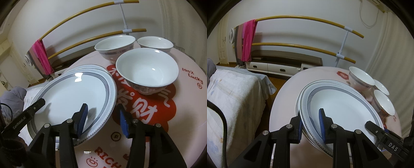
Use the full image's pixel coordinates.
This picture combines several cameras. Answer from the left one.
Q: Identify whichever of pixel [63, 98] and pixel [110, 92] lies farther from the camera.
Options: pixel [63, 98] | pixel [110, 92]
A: pixel [63, 98]
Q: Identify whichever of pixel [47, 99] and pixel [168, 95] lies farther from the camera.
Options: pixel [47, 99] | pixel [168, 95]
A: pixel [47, 99]
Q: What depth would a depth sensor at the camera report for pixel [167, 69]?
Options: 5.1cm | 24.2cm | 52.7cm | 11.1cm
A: 11.1cm
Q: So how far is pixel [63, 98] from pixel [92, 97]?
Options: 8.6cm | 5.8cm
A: 8.6cm
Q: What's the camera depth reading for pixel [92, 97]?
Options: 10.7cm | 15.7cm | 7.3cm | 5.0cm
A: 15.7cm
